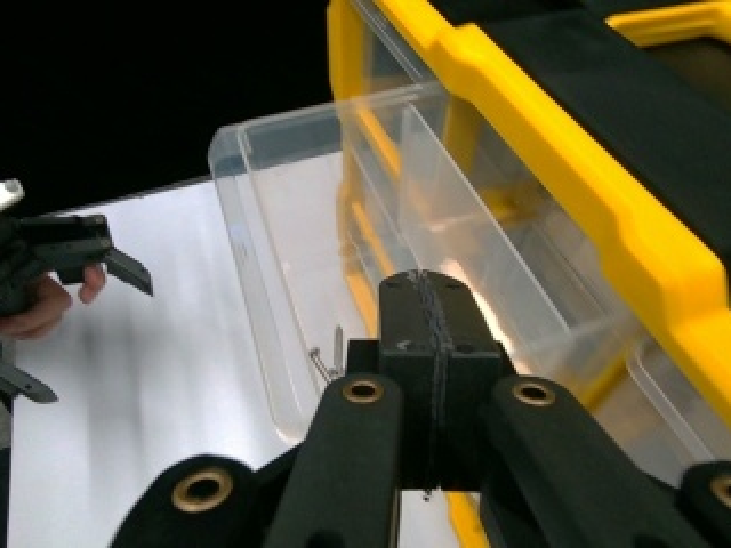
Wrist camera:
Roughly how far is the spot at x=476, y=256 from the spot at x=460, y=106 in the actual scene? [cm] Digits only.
7.1

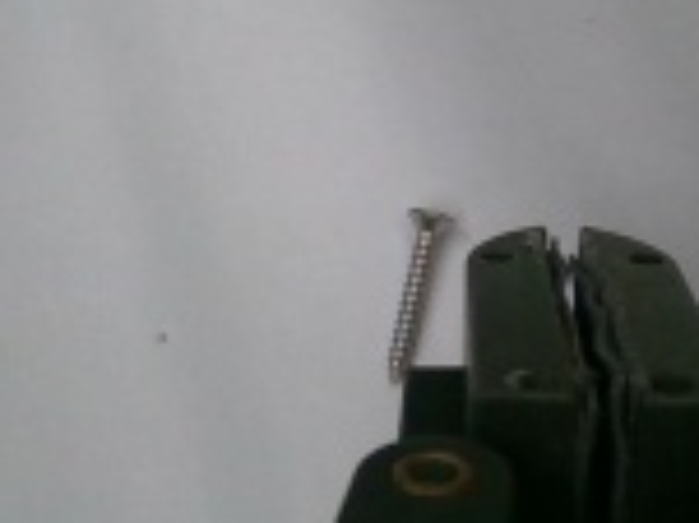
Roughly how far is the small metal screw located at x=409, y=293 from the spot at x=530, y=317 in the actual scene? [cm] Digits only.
5.7

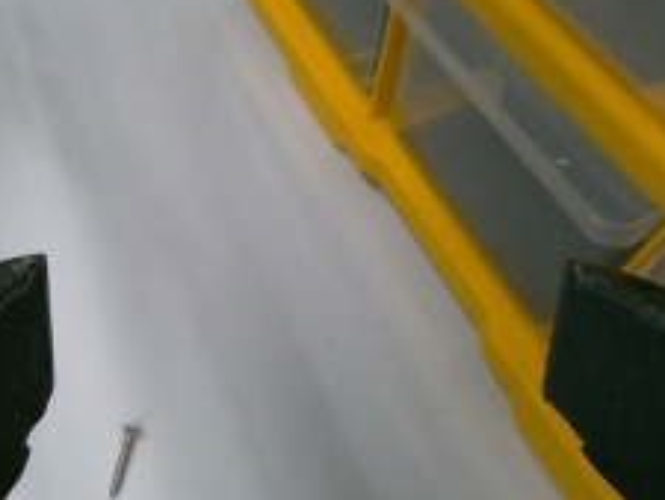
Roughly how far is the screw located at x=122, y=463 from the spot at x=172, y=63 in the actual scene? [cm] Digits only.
20.5

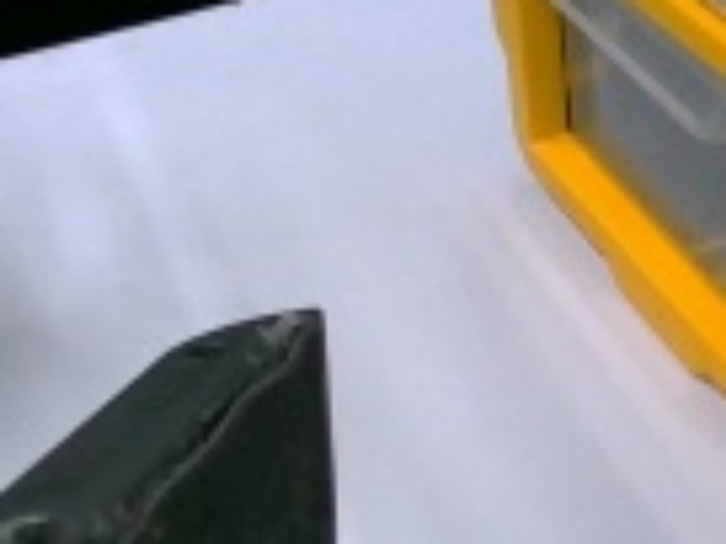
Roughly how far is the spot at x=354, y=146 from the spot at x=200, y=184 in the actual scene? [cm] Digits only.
6.0

